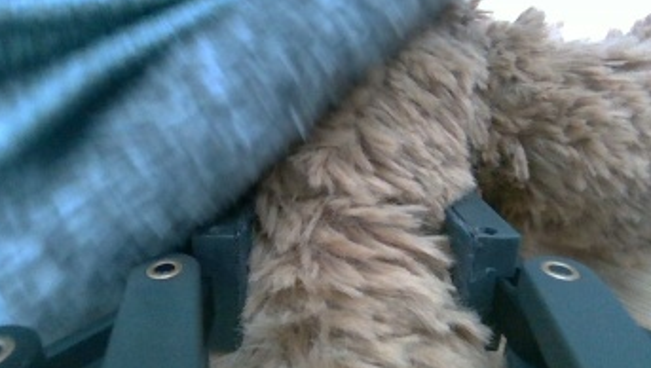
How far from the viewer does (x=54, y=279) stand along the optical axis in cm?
7.2

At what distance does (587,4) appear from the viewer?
28.2 centimetres

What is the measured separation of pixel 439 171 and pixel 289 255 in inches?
1.34

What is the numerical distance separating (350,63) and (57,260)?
0.233 ft

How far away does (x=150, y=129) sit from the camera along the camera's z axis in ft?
0.31

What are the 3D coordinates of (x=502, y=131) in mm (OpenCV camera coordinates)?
(39, -12, 94)

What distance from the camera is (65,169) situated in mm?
82

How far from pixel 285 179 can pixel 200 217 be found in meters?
0.02

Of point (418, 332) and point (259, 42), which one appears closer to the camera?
point (418, 332)

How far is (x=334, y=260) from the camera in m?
0.08

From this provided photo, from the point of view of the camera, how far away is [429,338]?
7.2 centimetres

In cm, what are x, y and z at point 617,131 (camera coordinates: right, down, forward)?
(6.0, -1.1, 8.8)

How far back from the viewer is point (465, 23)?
0.302 feet

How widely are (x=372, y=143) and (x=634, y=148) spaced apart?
0.183 ft

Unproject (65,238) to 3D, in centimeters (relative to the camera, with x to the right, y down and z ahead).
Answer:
(-4.8, 1.0, 7.3)

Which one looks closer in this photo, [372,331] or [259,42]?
[372,331]

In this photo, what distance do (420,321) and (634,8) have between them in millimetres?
297

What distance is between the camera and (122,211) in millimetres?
90

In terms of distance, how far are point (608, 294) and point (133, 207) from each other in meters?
0.09

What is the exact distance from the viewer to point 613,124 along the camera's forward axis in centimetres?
8.8
